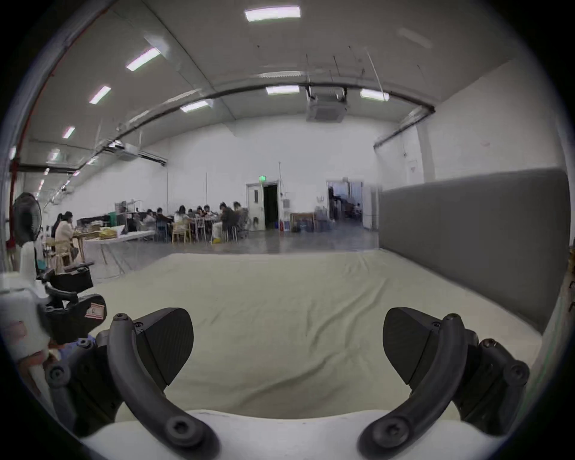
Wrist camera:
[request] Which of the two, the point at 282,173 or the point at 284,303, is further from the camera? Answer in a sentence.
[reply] The point at 282,173 is deeper.
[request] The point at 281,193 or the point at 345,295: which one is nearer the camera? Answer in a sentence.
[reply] The point at 345,295 is closer to the camera.
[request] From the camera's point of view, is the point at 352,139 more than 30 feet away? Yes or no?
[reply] no
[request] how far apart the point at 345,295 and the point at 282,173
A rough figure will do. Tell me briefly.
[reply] Best guess: 23 feet.
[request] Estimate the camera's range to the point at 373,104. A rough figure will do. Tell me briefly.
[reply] Roughly 18 feet from the viewpoint.
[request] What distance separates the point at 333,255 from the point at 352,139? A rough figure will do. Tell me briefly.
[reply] roughly 25 feet
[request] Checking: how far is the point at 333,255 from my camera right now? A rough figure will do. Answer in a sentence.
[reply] It's 4 feet away.
